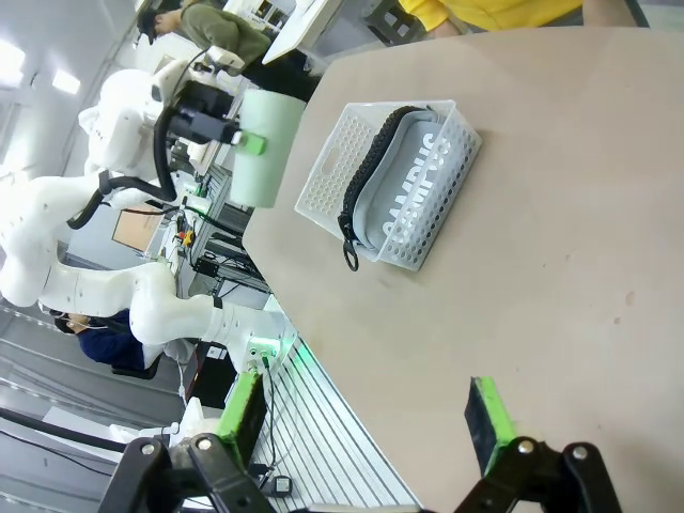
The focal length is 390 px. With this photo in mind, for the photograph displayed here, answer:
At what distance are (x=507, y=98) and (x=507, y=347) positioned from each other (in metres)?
0.32

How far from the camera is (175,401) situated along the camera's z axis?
11.001 feet

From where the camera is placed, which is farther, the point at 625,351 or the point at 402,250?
the point at 402,250

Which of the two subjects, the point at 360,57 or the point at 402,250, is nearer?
the point at 402,250

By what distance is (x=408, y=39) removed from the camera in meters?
2.27

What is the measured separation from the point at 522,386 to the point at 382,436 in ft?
0.63

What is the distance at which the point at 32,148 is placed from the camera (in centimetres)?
257.5

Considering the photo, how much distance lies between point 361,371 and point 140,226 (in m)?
3.04

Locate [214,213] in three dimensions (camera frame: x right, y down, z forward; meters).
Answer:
(-0.710, -0.289, 2.045)

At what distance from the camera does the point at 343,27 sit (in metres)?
3.18

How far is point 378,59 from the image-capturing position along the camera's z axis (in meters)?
0.78

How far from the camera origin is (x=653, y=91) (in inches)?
10.60

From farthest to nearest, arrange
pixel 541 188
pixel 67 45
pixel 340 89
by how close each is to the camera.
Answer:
pixel 67 45
pixel 340 89
pixel 541 188

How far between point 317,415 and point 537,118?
0.68m

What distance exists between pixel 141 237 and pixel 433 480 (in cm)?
322.0

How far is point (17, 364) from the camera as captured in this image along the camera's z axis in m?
2.46

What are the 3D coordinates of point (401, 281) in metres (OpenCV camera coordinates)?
(0.077, 0.021, 0.503)

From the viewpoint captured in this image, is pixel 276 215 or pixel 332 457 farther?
pixel 276 215

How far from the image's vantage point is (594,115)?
328 millimetres

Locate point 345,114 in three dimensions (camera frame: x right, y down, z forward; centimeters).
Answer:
(0.5, -26.5, 64.5)

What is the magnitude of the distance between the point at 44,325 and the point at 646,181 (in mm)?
4281

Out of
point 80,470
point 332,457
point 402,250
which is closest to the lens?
point 402,250

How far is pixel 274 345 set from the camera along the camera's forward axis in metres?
0.96
